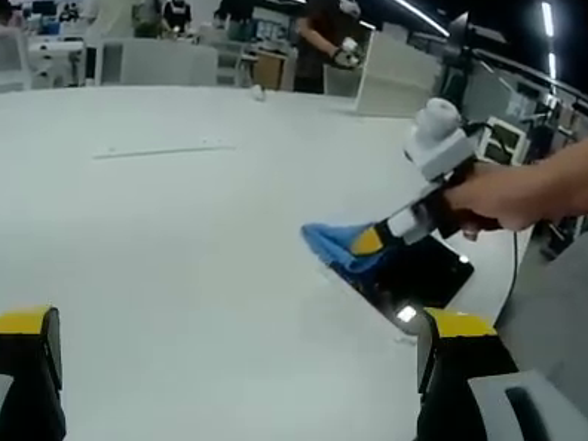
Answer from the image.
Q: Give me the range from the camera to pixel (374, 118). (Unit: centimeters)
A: 139.3 centimeters.
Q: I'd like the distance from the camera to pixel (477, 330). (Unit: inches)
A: Looks like 3.8 inches.
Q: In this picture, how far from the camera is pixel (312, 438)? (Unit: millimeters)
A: 208 millimeters or so.
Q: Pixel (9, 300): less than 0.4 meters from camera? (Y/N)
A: Y
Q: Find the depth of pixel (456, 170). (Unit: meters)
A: It's about 0.307 meters away.
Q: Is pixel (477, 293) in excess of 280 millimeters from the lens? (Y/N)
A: Y
